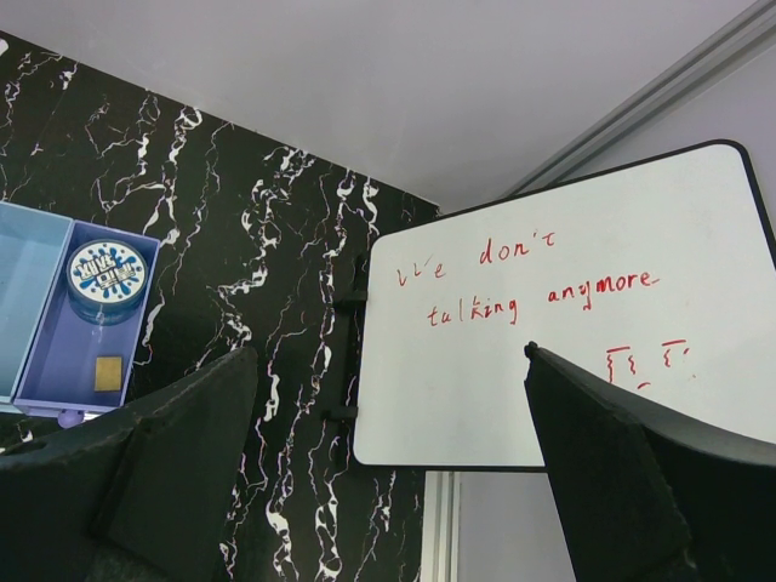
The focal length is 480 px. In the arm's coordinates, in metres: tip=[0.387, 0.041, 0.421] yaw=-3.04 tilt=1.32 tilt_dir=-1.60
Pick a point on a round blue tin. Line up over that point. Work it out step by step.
Round blue tin: at (106, 269)
Spot straight below the gripper: (206, 461)
Error right in the picture ≈ -0.121 m
Error up in the picture ≈ 0.153 m
Picture right, in the arm's axes = (cos(yaw), sin(yaw)) = (cos(-3.04), sin(-3.04)) = (-0.995, -0.101)
Picture up, in the arm's axes = (-sin(yaw), cos(yaw)) = (0.101, -0.995)
Move = error right × picture right + error up × picture up = -0.121 × (-0.995, -0.101) + 0.153 × (0.101, -0.995) = (0.136, -0.140) m
Goal = tip + move = (0.387, 0.041) + (0.136, -0.140) = (0.523, -0.099) m
Distance to move = √(0.136² + (-0.140)²) = 0.195 m
Lined up to begin with (within 0.02 m)? 0.195 ≥ 0.02, so no
